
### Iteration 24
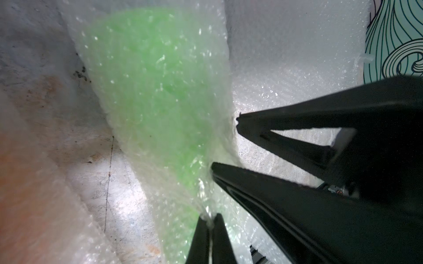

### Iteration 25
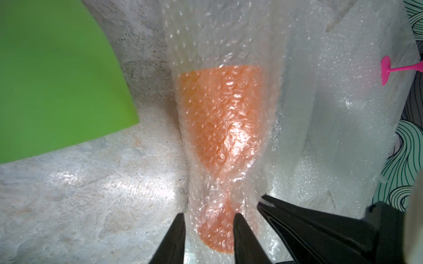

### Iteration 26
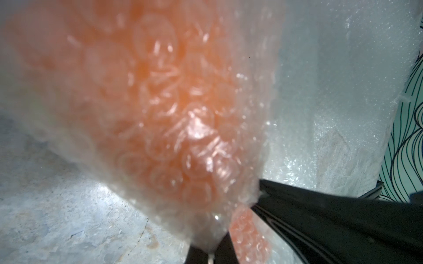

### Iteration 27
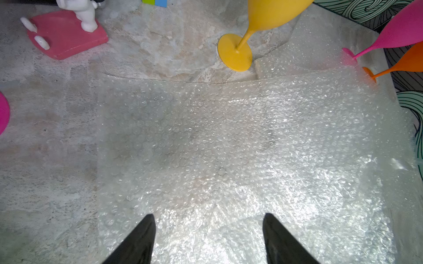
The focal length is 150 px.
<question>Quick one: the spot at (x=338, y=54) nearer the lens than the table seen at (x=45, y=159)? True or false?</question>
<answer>False.</answer>
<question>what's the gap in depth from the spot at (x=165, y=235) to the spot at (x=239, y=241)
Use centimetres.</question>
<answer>2.8 cm.</answer>
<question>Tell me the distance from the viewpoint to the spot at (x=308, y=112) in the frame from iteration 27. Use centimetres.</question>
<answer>29.9 cm.</answer>
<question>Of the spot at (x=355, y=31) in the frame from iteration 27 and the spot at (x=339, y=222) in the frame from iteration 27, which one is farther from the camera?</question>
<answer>The spot at (x=355, y=31) in the frame from iteration 27.</answer>
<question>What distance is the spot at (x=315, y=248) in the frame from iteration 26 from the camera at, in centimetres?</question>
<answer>6.8 cm.</answer>
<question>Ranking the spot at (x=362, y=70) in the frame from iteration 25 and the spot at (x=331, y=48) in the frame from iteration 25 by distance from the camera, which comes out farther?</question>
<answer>The spot at (x=362, y=70) in the frame from iteration 25.</answer>
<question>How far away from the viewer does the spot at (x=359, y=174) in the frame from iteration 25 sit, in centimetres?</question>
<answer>43.1 cm.</answer>
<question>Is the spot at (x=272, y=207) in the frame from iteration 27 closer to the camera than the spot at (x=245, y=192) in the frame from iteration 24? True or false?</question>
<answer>False.</answer>
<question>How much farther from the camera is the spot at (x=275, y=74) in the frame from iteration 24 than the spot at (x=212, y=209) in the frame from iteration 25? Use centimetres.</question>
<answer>8.2 cm.</answer>
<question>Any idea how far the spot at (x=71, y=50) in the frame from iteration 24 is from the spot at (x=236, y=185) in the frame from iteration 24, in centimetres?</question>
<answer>15.8 cm.</answer>
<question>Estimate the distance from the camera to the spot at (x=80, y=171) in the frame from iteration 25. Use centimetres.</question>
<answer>14.4 cm.</answer>
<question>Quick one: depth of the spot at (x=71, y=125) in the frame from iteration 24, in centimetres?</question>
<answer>12.4 cm.</answer>
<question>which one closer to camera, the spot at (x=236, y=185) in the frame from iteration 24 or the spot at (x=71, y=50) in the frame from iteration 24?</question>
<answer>The spot at (x=236, y=185) in the frame from iteration 24.</answer>
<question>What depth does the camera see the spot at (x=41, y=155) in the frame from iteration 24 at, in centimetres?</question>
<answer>11.7 cm.</answer>
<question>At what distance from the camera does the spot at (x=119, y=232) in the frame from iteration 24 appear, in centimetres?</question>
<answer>15.2 cm.</answer>
